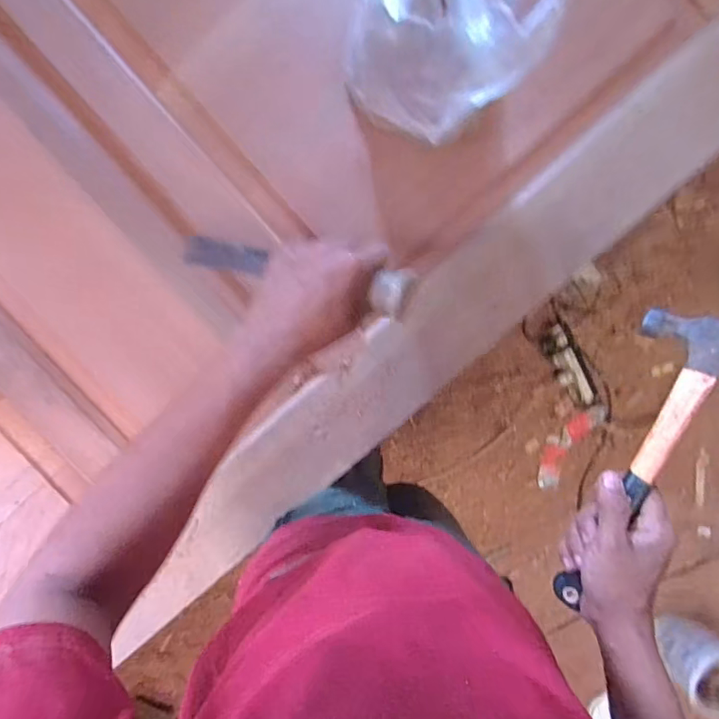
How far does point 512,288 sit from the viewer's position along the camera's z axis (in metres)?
0.600

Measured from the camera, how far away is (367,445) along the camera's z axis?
1.944 feet

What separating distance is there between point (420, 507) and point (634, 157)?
57.6 cm

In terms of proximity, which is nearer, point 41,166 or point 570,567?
point 570,567

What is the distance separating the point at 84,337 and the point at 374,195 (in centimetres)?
37.8

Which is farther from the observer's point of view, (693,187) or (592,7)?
(693,187)

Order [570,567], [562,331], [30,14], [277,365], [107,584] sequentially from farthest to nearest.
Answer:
[562,331] → [30,14] → [570,567] → [277,365] → [107,584]

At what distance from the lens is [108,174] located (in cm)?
56.4

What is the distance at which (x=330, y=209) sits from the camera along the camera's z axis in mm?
565

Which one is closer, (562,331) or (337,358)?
(337,358)

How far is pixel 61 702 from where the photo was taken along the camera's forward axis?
0.212 metres

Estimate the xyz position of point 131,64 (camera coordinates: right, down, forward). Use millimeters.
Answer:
(-259, -330, 554)

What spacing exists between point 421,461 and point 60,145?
1164 millimetres

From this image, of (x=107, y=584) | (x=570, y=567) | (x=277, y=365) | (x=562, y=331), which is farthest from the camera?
(x=562, y=331)

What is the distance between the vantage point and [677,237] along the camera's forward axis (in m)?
1.581

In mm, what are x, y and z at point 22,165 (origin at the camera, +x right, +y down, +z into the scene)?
(-397, -227, 560)

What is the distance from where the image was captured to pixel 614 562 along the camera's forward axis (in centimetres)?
41.6

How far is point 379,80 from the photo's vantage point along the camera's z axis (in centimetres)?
54.2

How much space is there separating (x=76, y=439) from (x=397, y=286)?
0.435 metres

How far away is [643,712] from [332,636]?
0.284 m

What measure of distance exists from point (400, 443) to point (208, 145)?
3.516ft

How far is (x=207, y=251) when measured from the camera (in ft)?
1.591

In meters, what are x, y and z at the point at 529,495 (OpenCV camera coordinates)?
(0.506, 0.417, 1.568)
